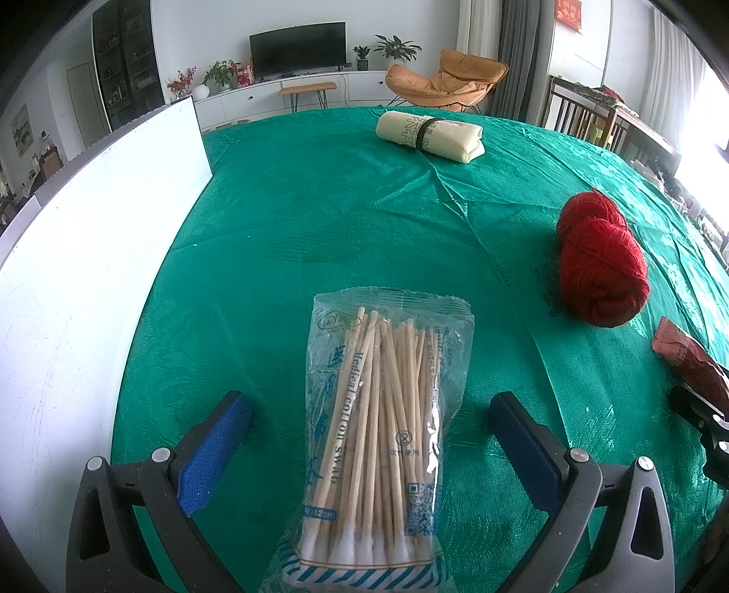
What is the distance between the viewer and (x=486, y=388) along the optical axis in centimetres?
11.5

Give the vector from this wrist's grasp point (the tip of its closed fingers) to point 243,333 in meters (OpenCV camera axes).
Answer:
(-0.063, -0.025, 0.001)

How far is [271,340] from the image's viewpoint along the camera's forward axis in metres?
0.130

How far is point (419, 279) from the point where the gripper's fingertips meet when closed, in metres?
0.064

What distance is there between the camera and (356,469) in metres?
0.075

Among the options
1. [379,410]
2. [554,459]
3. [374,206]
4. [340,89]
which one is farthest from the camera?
[340,89]

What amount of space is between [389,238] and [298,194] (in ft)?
0.306

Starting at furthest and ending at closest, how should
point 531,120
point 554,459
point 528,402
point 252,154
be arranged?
point 531,120, point 252,154, point 528,402, point 554,459

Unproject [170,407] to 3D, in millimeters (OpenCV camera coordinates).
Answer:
(-97, 46, 106)

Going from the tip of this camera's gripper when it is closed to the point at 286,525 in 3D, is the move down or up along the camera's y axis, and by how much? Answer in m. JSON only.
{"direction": "down", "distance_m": 0.046}

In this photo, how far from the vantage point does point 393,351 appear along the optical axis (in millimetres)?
101

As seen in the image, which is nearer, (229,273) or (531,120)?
(229,273)

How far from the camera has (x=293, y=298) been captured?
145 millimetres

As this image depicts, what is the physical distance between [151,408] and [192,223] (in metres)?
0.158

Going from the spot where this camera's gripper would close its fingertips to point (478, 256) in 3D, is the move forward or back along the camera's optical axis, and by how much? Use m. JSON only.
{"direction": "forward", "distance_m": 0.035}

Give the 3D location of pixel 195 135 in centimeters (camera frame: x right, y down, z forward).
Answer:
(-17.1, -17.4, 19.4)

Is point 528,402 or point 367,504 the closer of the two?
point 367,504

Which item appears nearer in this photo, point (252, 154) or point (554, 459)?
point (554, 459)

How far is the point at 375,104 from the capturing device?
204.3cm

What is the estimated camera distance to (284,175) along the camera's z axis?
0.231m

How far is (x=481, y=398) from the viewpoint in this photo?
113mm

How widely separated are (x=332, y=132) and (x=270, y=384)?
0.326 m

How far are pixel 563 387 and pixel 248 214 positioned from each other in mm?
238

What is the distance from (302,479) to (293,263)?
0.383ft

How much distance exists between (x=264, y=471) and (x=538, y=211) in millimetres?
270

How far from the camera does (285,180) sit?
0.224 m

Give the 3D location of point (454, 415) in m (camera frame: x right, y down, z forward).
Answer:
(0.036, 0.043, 0.107)
